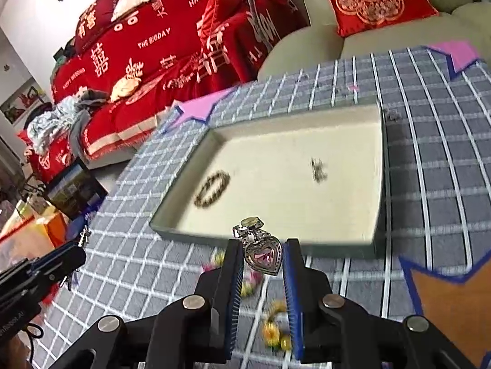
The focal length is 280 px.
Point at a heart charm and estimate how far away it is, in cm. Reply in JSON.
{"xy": [264, 254], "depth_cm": 13.0}
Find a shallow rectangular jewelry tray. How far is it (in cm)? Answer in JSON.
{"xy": [337, 215], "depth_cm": 28.7}
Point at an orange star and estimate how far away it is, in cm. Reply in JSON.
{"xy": [467, 306], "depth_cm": 16.6}
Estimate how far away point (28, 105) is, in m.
2.92
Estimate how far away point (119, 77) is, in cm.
188.7
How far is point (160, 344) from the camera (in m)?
0.06
